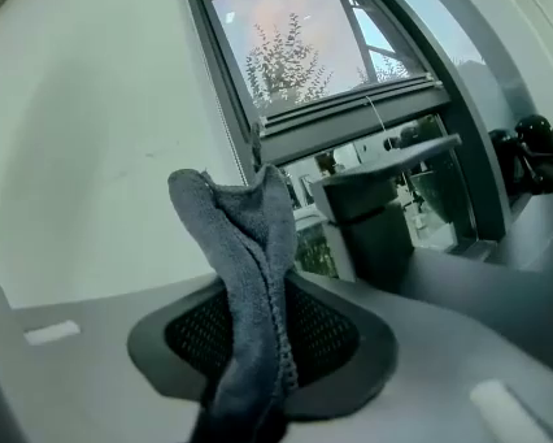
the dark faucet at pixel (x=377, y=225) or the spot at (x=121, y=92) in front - The dark faucet at pixel (x=377, y=225).
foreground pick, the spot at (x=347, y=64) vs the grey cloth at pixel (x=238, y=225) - The grey cloth at pixel (x=238, y=225).
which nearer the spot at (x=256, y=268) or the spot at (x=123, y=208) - The spot at (x=256, y=268).
